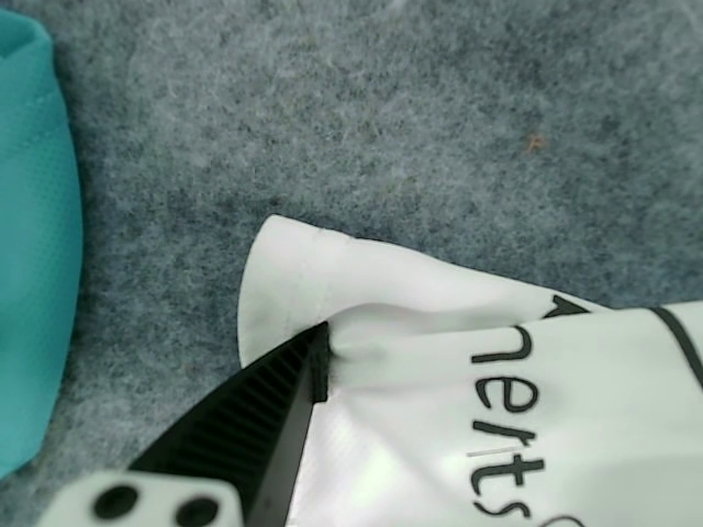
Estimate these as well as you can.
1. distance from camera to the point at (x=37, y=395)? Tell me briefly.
Approximately 0.116 metres.
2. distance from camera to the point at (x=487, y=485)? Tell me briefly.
Approximately 0.118 metres.
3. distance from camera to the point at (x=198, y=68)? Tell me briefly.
Approximately 0.111 metres.
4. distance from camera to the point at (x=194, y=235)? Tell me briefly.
Approximately 0.118 metres.
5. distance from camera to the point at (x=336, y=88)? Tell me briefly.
Approximately 0.111 metres.
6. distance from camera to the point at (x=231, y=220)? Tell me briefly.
Approximately 0.117 metres.
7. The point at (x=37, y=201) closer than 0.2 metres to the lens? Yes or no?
yes
